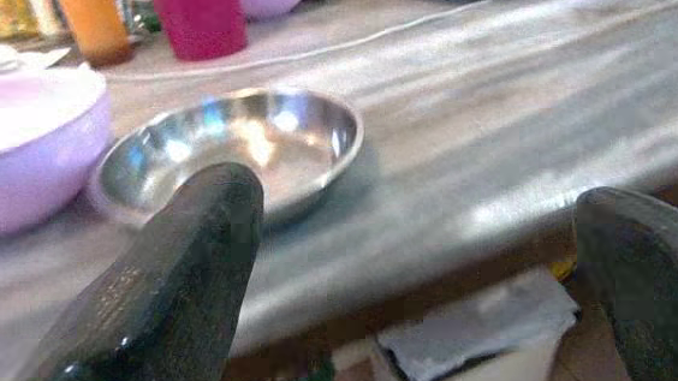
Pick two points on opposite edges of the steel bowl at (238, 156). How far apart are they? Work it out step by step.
Physical span ≈ 15.0 cm
Opposite edges: (103, 158), (354, 156)
Apparent span = √((354 − 103)² + (158 − 156)²) = 251 px
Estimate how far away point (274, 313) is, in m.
0.223
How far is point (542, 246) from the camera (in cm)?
27.2
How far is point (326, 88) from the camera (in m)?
0.434
